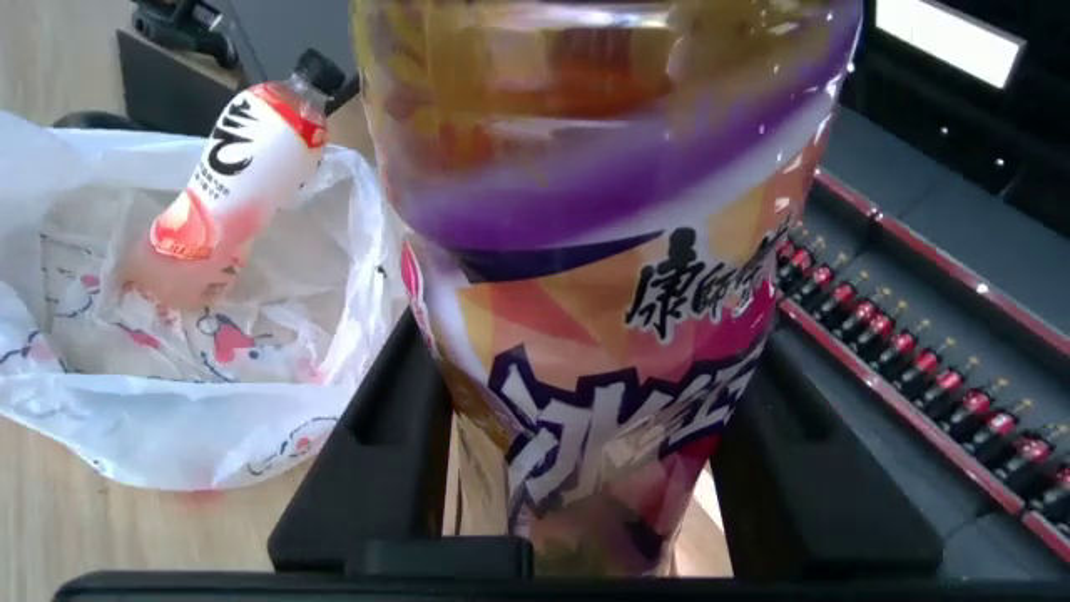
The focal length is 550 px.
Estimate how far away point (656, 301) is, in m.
0.070
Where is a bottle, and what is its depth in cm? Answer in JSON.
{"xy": [261, 156], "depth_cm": 35.1}
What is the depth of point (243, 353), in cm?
40.7
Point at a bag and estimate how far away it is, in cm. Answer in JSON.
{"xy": [194, 398], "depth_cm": 30.7}
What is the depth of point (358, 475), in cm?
7.6
